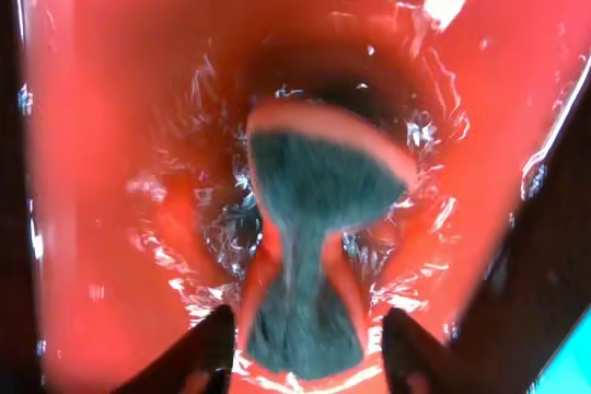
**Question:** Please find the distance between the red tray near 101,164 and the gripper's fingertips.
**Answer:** about 0.087 metres

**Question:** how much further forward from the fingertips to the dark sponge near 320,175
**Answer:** about 0.014 metres

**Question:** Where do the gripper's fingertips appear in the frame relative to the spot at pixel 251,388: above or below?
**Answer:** above

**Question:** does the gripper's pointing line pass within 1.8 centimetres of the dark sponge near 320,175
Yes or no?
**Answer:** no

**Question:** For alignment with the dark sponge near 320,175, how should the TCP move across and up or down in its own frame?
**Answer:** right: 0.003 metres / up: 0.037 metres

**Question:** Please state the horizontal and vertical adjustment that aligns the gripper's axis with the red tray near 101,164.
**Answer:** left: 0.071 metres / up: 0.029 metres

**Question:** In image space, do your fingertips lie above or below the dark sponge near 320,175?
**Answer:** below

